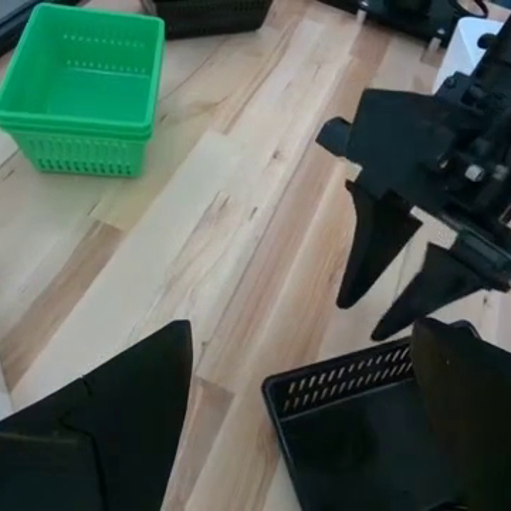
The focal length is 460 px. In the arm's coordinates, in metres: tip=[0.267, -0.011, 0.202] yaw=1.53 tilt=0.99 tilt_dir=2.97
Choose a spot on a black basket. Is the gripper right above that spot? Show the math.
Black basket: at (366, 462)
Going straight down, the gripper lands at: (209, 494)
Offset right in the image ~ 0.103 m
Offset up in the image ~ 0.022 m
Image right, in the arm's axes = (cos(yaw), sin(yaw)) = (cos(1.53), sin(1.53)) = (0.041, 0.999)
Image up, in the arm's axes = (-sin(yaw), cos(yaw)) = (-0.999, 0.041)
Move = offset right * image right + offset up * image up = 0.103 * (0.041, 0.999) + 0.022 * (-0.999, 0.041) = (-0.018, 0.104) m
New position = tip + move = (0.267, -0.011) + (-0.018, 0.104) = (0.249, 0.093) m
Distance to move = sqrt((-0.018)**2 + 0.104**2) = 0.106 m
Lined up (within 0.02 m)? 0.106 >= 0.02, so no
